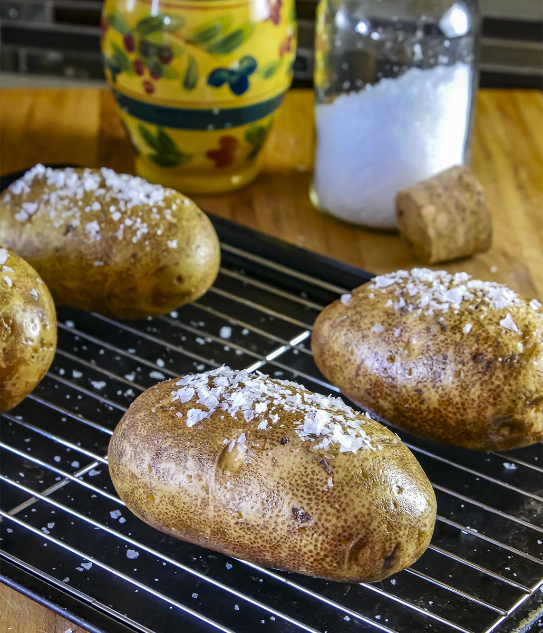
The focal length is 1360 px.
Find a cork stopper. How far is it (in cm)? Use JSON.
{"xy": [445, 216], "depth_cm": 67.0}
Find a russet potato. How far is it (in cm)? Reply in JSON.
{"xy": [273, 476], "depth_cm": 48.7}
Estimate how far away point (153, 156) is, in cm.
72.4
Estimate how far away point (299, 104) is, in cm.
84.0
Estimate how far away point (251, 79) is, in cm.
69.5
